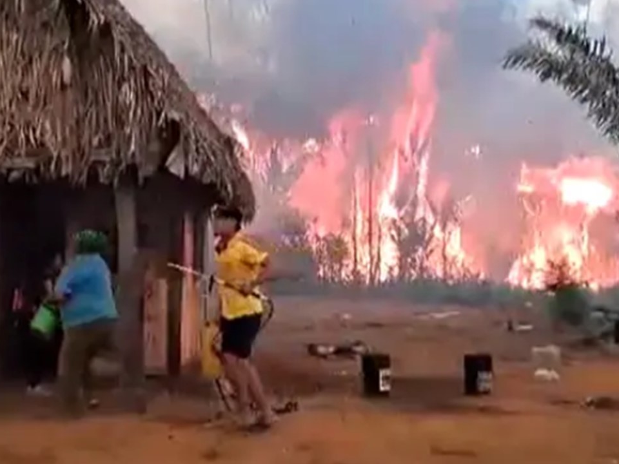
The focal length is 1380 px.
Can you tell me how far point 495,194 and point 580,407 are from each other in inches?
662

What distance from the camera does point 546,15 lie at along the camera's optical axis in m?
28.3

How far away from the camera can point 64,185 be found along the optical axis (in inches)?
506

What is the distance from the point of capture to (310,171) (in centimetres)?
2968

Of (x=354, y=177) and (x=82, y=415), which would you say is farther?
(x=354, y=177)

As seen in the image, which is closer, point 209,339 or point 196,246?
point 209,339

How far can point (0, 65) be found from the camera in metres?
11.1

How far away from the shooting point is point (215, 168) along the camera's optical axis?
1169 centimetres

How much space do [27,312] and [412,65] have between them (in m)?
17.3

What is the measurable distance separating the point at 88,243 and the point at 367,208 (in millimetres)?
19430

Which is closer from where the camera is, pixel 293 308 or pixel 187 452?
pixel 187 452

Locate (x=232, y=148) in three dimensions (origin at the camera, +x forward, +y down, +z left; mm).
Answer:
(13948, -843, 778)

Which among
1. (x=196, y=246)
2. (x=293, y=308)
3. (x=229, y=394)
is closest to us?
(x=229, y=394)

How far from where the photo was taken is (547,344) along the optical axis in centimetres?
1893

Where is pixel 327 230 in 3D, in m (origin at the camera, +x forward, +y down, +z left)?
(29.09, -0.03, -0.39)

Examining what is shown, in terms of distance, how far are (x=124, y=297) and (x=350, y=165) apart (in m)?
18.9

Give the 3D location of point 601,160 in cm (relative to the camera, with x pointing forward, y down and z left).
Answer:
(2707, -140, -568)

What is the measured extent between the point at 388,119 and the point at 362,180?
4.66 feet

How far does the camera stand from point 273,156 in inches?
1154

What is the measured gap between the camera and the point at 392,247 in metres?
29.1

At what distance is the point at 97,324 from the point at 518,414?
3.35m

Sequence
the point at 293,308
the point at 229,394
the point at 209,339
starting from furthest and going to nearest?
the point at 293,308 → the point at 209,339 → the point at 229,394

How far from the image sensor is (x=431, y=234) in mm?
29134
